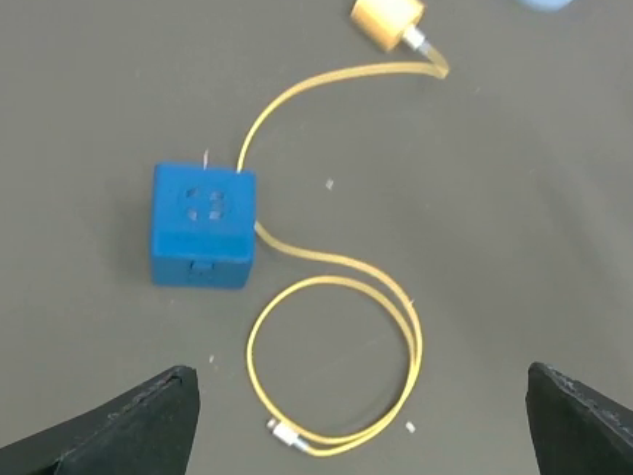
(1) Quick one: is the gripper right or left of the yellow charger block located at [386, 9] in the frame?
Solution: left
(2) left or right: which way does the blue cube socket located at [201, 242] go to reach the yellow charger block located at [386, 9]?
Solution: right
